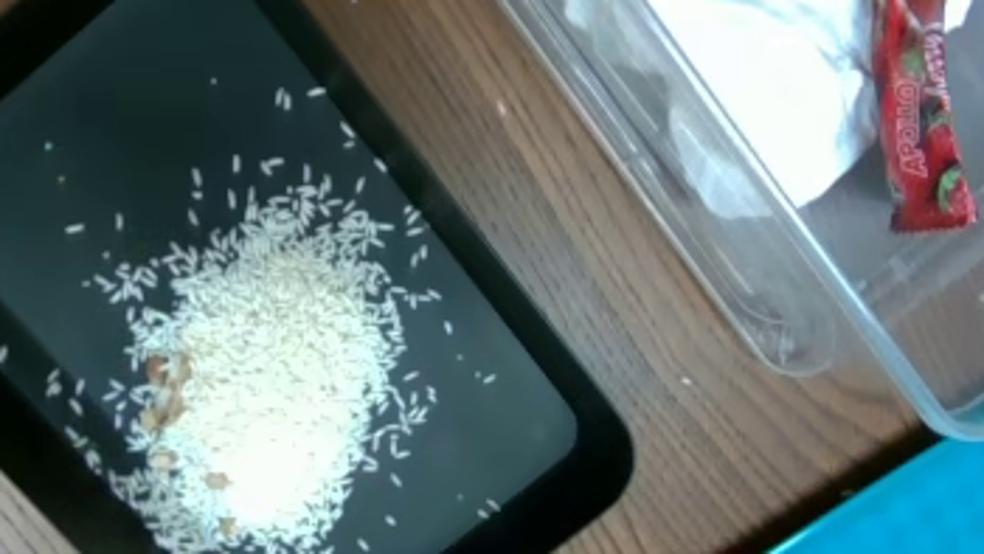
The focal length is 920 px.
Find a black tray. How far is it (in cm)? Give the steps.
Location: (57, 139)
Opposite edges: (29, 497), (419, 161)
Size in the image = √((419 - 29)² + (497 - 161)²) = 515 px
Real size ≈ 20.6 cm
Depth = focal length × real size / size in the image = 920 × 20.6 / 515 = 36.8 cm
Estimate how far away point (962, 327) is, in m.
0.39
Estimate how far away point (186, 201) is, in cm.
35.2
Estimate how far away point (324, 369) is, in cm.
36.9
